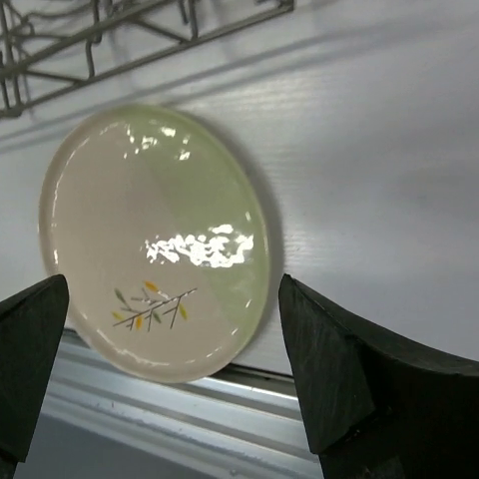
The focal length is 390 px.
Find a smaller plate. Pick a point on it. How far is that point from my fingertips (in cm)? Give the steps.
Where the fingertips would meet: pixel (170, 286), depth ~ 14.9 cm
Smaller plate: pixel (154, 229), depth ~ 29.2 cm
Forward = object depth - fingertip depth = 29.2 - 14.9 = 14.3 cm
Right of the fingertips ~ -1.8 cm
Down from the fingertips ~ -2.5 cm
Total distance = sqrt(forward**2 + right**2 + down**2) = sqrt(14.3**2 + (-1.8)**2 + (-2.5)**2) = 14.6 cm
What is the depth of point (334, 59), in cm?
21.3
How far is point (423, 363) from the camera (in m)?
0.07
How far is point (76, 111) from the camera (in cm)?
31.2
